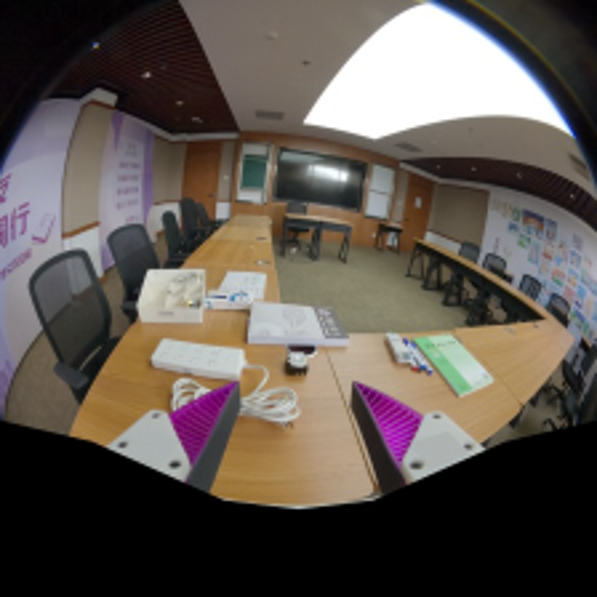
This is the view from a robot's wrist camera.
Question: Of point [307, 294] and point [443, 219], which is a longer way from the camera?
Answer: point [443, 219]

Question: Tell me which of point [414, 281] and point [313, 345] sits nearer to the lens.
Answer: point [313, 345]

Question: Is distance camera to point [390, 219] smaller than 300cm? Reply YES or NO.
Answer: NO

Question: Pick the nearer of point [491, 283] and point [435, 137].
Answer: point [491, 283]

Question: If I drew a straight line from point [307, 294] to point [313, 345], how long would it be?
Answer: 214cm

